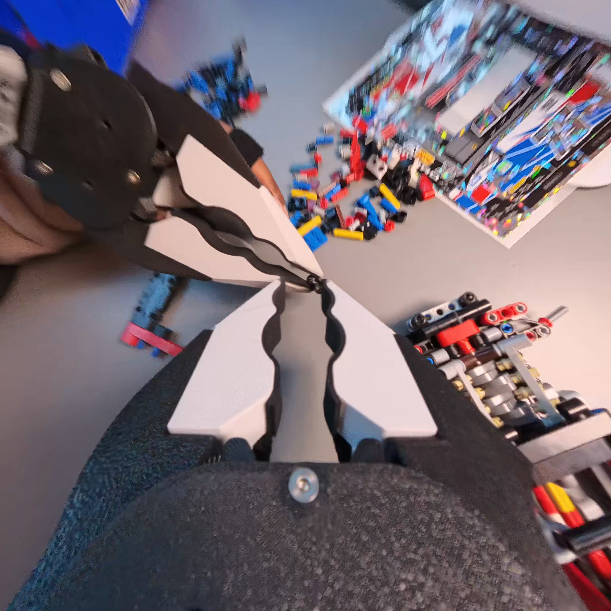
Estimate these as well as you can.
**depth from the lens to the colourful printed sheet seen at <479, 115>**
That's 0.207 m.

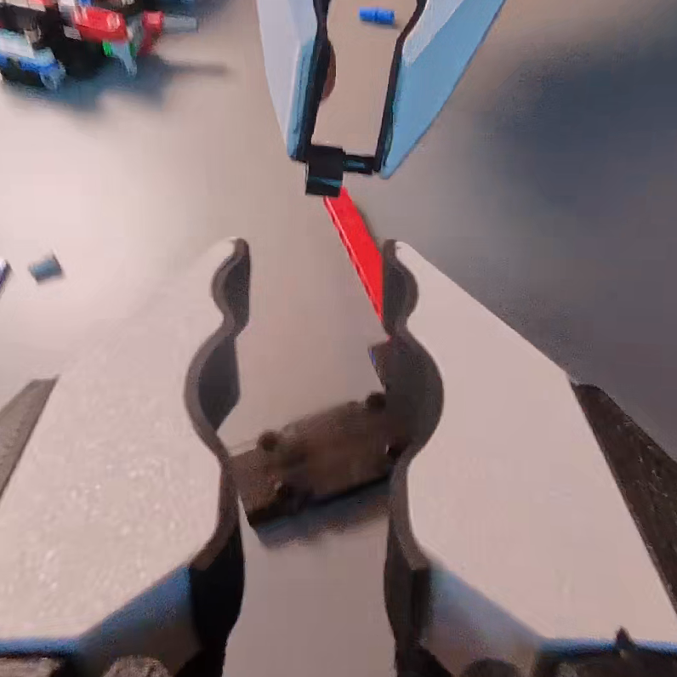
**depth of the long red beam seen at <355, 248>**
That's 0.225 m.

